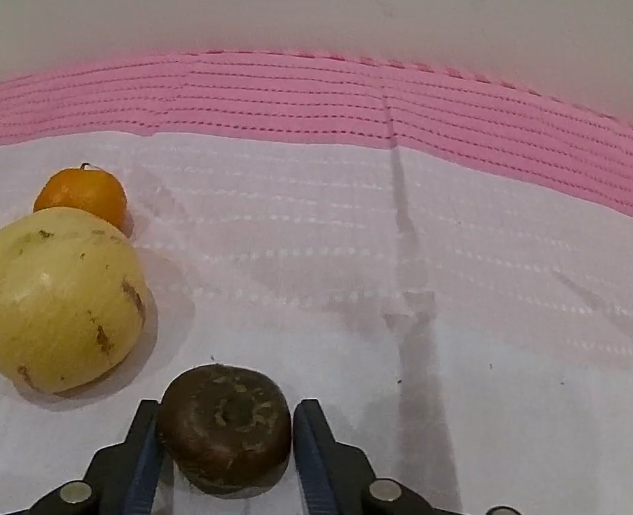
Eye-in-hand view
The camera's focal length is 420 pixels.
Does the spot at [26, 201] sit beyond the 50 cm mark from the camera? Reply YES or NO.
NO
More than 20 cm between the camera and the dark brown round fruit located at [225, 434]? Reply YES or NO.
NO
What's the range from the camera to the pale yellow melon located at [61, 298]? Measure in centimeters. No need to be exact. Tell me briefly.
I'd say 10 cm.
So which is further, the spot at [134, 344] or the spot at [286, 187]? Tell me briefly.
The spot at [286, 187].
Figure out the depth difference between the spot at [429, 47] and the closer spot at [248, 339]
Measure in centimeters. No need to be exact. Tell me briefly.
Close to 18 cm.
